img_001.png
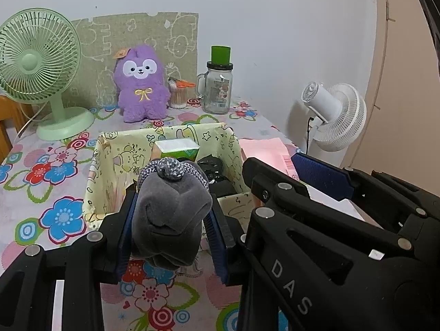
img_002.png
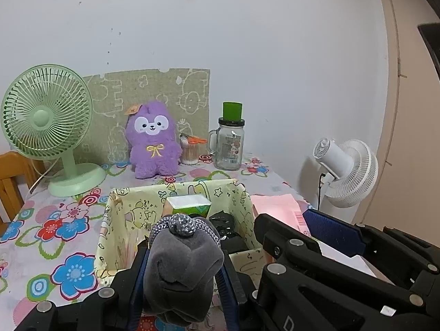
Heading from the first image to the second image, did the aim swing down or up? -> up
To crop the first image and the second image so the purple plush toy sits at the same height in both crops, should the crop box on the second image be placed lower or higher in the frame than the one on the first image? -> lower
